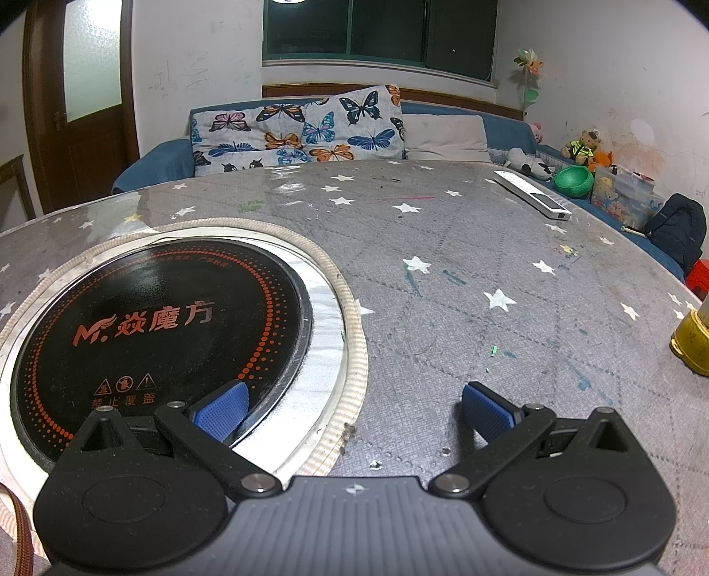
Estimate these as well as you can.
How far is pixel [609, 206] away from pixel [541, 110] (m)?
Approximately 1.134 meters.
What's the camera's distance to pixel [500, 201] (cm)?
39.5 centimeters.
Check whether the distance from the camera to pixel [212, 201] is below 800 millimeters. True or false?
True
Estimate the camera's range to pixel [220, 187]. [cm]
Somewhere near 38.0 centimeters.
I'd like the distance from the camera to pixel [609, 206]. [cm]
It's roughly 137.8 centimeters from the lens.
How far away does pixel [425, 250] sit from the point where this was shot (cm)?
Pixel [425, 250] sits about 27.1 centimeters away.
